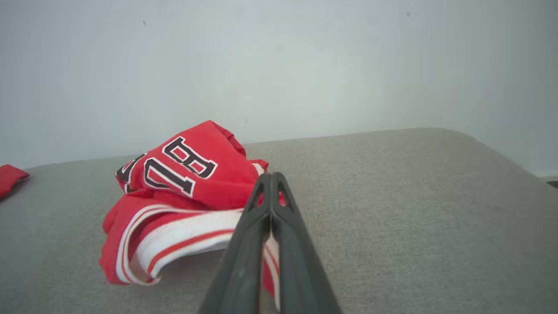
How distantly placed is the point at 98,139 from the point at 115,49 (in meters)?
0.255

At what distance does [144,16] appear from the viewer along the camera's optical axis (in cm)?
43.7

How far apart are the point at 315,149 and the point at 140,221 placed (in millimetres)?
269

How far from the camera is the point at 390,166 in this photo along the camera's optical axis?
0.295 metres

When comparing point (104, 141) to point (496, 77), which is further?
point (104, 141)

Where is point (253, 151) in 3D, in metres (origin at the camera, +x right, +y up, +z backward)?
(-0.043, 0.008, -0.374)

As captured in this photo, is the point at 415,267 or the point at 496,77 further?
the point at 496,77

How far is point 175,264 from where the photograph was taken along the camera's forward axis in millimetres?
195

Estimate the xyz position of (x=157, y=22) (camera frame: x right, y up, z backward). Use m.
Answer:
(-0.257, 0.284, -0.443)

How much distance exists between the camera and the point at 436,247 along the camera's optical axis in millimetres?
187

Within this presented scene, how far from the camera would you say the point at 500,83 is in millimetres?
482

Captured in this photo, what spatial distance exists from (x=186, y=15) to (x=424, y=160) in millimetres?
518

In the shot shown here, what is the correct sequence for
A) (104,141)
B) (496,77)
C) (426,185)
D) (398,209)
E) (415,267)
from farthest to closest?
(104,141)
(496,77)
(426,185)
(398,209)
(415,267)

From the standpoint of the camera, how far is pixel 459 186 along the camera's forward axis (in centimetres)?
25.1

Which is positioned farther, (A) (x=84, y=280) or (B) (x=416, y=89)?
(B) (x=416, y=89)

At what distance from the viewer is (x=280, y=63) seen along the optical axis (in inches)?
18.85

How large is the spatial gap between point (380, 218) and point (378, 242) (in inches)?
1.16

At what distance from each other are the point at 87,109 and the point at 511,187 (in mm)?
838

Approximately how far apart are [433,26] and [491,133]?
33.5 centimetres

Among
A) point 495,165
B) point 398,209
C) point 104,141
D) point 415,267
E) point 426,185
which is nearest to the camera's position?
point 415,267

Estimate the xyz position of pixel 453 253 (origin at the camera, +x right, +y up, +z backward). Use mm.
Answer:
(153, -85, -181)

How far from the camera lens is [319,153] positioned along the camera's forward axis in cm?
34.2

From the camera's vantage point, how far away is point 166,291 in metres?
0.177
